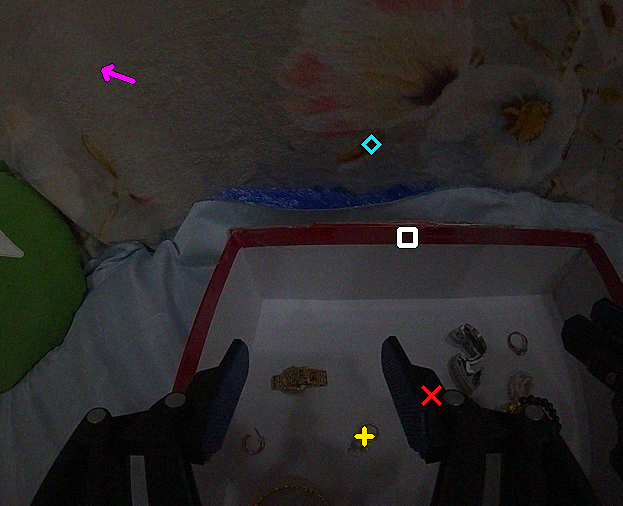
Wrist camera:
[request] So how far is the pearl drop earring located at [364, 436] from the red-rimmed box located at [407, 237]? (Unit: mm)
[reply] ~151mm
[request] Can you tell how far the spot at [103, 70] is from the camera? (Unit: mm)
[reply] ~177mm
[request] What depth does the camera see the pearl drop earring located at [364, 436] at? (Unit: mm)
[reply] ~177mm
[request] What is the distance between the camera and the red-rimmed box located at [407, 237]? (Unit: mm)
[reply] ~204mm
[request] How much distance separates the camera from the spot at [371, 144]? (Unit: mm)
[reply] ~277mm
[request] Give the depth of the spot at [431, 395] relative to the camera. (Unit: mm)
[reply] ~75mm
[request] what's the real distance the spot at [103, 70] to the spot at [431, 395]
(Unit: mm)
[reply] ~335mm
